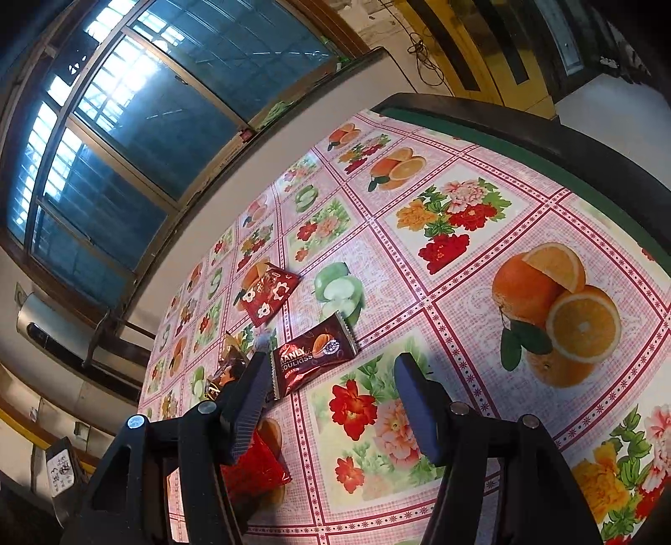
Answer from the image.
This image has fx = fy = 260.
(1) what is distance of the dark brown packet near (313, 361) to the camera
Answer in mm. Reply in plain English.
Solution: Looking through the camera, the dark brown packet near (313, 361) is about 189 mm away.
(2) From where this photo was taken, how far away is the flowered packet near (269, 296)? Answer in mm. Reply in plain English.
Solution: The flowered packet near (269, 296) is at a depth of 277 mm.
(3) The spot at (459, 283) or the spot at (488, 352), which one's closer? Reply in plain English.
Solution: Looking at the spot at (488, 352) and the spot at (459, 283), what sits nearer the lens is the spot at (488, 352).
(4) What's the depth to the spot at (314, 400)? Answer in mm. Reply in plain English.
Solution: The depth of the spot at (314, 400) is 180 mm.
